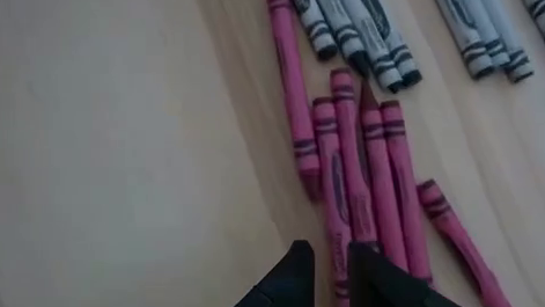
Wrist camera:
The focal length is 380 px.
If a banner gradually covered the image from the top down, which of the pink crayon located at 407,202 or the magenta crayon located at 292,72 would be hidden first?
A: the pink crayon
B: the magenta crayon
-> B
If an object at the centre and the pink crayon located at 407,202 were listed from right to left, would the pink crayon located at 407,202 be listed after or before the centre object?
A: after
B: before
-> B
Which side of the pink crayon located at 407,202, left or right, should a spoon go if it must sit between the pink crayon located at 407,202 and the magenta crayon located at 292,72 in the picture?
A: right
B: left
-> B
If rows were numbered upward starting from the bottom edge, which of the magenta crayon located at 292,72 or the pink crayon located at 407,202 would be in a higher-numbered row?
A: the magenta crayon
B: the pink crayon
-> A
